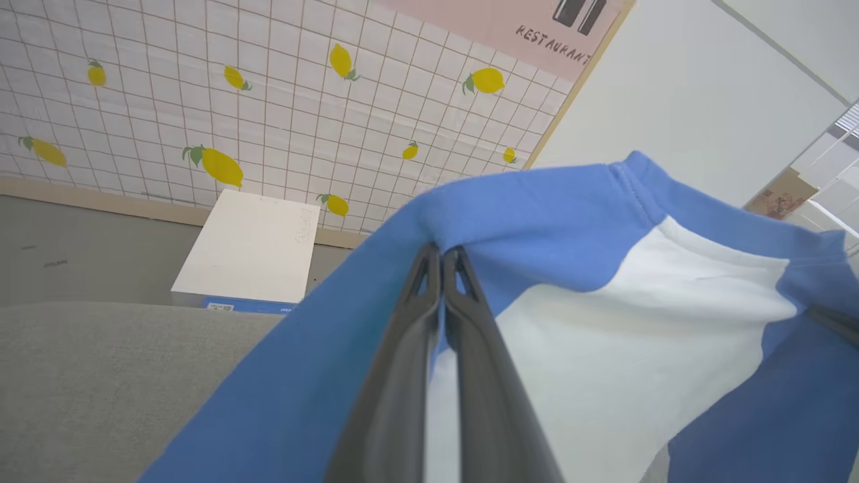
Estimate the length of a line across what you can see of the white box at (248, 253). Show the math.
Actual size ~ 21.6 cm
Endpoints: (194, 243), (309, 266)
Size in the image = sqrt((309 - 194)**2 + (266 - 243)**2) = 117 px
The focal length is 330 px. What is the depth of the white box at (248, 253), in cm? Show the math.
Depth = focal length * actual size / size in the image = 330 * 21.6 / 117 = 60.9 cm
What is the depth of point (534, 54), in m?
0.620
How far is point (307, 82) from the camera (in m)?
0.606
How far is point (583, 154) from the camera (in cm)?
99.1
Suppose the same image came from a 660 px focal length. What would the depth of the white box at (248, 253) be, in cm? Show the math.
Depth = focal length * actual size / size in the image = 660 * 21.6 / 117 = 121.8 cm
